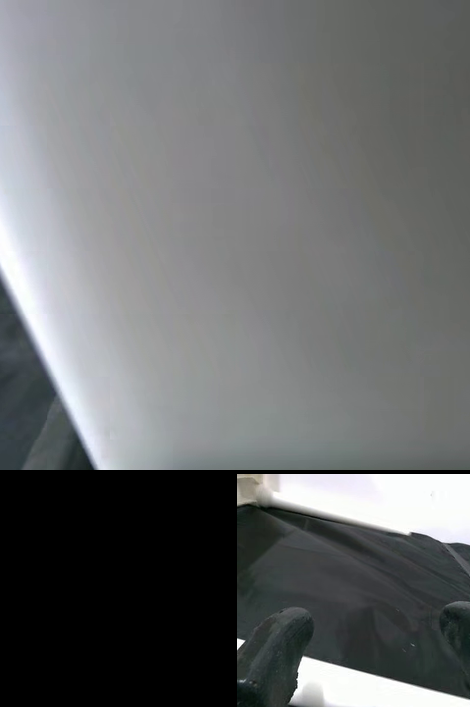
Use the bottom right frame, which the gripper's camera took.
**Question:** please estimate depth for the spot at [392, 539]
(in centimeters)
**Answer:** 48.7 cm

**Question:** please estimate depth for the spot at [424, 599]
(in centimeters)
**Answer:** 29.0 cm

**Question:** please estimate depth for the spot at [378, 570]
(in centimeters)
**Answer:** 34.6 cm

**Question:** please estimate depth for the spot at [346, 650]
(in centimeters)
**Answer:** 18.1 cm

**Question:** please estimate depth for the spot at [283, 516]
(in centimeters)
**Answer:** 47.2 cm

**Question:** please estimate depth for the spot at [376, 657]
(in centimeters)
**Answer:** 18.1 cm

